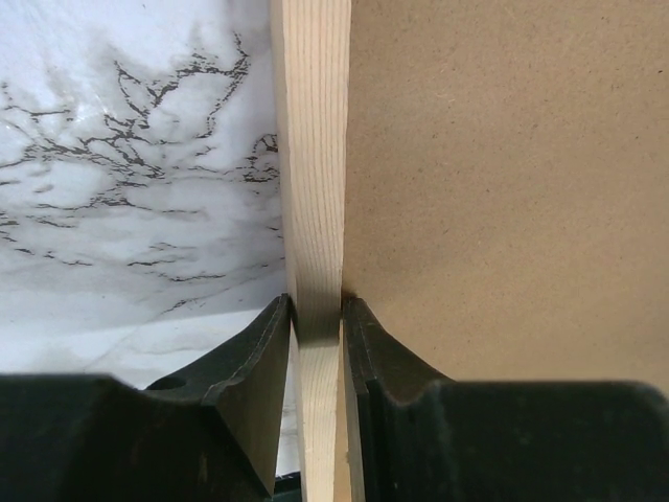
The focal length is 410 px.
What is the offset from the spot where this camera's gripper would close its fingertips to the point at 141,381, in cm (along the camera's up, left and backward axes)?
(-3.0, 7.1, -1.1)

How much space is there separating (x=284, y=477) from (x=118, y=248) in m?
0.181

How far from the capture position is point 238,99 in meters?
0.107

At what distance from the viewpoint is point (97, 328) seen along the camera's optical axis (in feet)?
0.456

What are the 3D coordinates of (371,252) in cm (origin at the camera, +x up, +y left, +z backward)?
(0.1, -1.2, -14.3)

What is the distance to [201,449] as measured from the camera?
2.05 inches

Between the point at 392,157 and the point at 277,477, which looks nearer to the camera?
the point at 392,157

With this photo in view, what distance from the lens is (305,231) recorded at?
0.122m

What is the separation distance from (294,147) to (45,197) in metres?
0.068

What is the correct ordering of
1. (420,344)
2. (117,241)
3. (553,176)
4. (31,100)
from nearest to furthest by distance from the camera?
(31,100) → (117,241) → (553,176) → (420,344)

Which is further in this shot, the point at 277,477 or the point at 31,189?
the point at 277,477

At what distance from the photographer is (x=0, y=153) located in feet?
0.326

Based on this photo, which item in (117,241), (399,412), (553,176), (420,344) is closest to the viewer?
(399,412)

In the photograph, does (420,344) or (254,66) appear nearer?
(254,66)

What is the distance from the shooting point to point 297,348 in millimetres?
148

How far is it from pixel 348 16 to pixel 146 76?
0.051 metres

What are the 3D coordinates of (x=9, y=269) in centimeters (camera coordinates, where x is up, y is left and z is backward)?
(-0.4, 9.5, -11.8)

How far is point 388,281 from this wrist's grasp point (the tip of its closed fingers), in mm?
27

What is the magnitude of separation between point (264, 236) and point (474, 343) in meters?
0.109

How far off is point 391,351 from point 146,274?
0.277 ft

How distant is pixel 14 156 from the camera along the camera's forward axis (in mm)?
101

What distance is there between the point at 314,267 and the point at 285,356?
2.9 centimetres

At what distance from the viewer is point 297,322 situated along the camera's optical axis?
14.0 cm

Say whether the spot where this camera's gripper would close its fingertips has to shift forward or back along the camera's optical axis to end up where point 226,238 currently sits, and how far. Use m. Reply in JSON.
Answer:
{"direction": "back", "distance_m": 0.018}

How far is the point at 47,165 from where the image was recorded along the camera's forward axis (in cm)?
10.4

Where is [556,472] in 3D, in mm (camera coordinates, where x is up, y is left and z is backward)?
(-16, -16, -30)

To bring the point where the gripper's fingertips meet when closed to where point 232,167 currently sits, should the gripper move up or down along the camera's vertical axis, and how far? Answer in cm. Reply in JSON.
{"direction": "up", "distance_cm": 4.4}
